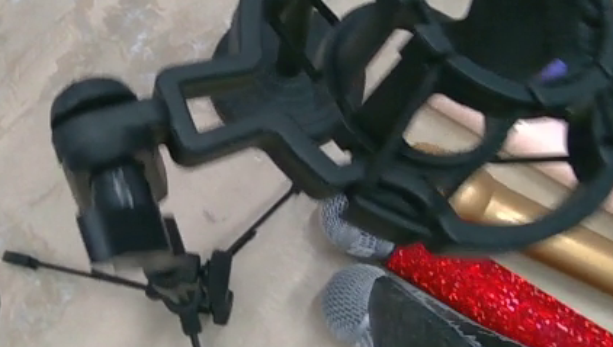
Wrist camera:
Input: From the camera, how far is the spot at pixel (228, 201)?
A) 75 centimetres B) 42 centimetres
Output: B) 42 centimetres
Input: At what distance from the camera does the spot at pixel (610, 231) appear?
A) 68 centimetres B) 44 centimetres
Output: B) 44 centimetres
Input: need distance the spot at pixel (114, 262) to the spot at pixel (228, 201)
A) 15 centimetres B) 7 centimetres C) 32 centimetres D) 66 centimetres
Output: C) 32 centimetres
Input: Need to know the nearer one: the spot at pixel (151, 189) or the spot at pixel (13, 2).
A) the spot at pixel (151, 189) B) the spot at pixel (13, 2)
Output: A) the spot at pixel (151, 189)
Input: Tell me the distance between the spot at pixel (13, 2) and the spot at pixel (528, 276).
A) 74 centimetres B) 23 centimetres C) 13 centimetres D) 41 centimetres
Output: D) 41 centimetres
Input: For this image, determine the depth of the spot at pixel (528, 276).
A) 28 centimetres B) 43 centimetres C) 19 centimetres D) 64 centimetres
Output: B) 43 centimetres
